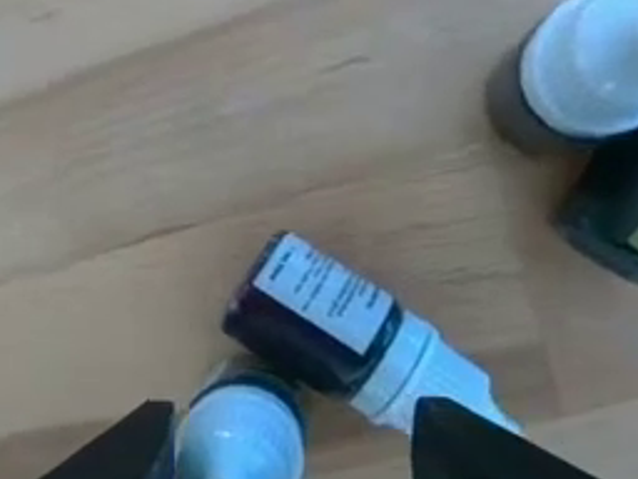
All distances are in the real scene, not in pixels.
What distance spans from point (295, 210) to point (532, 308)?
0.042 m

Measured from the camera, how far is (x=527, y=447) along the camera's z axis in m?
0.090

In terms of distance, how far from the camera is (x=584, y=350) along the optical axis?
138 mm

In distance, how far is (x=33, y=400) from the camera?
0.139 metres

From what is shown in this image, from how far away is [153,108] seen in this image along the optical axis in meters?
0.137

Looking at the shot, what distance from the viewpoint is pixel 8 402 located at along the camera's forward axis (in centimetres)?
13.9

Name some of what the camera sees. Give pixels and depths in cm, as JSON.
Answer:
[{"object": "loose round white cap", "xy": [240, 450], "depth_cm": 10.7}, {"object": "dark bottle", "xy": [320, 323], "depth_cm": 12.0}]

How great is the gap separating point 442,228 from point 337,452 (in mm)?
42

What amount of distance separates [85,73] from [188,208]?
2.9 cm

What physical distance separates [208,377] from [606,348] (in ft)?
0.215

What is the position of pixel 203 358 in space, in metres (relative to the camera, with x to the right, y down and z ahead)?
(-0.020, 0.021, 0.138)

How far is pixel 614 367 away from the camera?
0.453ft

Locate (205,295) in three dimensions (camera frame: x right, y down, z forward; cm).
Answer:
(-2.0, 1.0, 13.8)

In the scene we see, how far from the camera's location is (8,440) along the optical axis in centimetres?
13.9

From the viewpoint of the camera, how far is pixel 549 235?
0.137 metres
